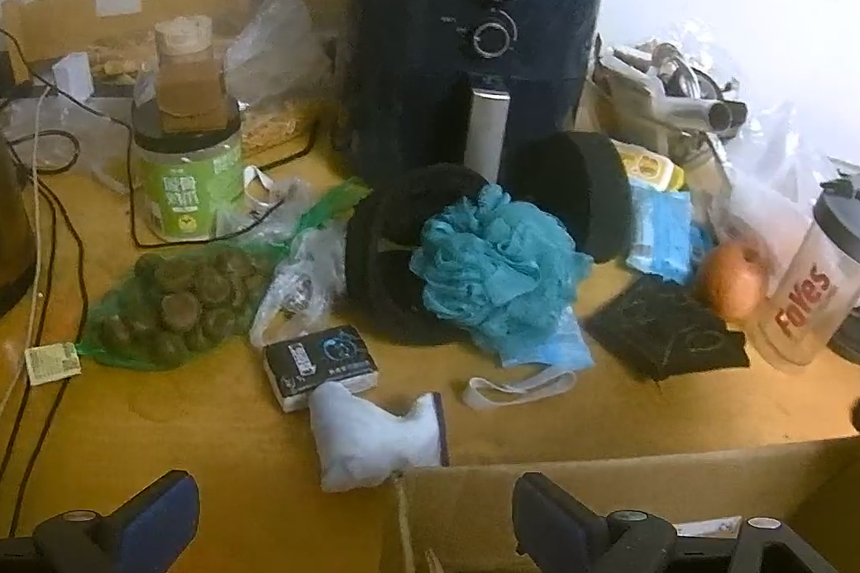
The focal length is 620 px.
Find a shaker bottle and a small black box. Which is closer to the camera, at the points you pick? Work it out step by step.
Shaker bottle: at (850, 243), depth ≈ 37.8 cm
Small black box: at (303, 362), depth ≈ 43.6 cm
Depths: 37.8 < 43.6
Closer: shaker bottle
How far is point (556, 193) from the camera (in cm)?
52.6
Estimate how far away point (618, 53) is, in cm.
70.4
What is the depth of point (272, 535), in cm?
37.6
